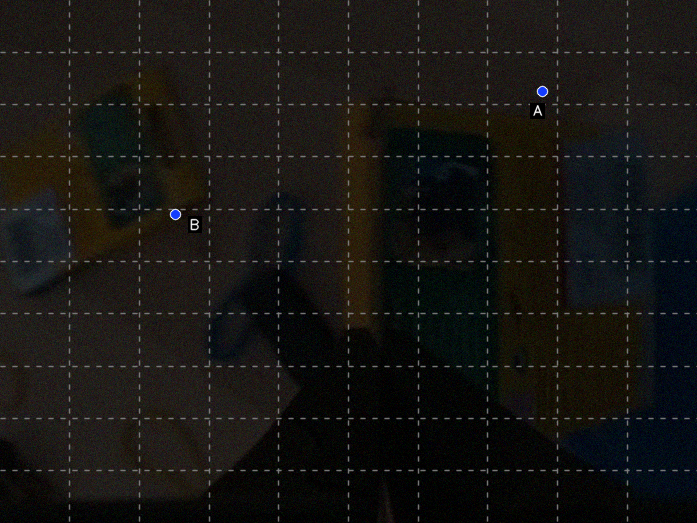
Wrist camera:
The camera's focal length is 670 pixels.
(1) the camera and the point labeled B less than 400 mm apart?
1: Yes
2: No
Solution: 1
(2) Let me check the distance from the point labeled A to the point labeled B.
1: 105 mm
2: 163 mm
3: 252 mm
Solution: 2
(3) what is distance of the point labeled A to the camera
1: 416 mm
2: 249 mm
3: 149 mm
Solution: 2
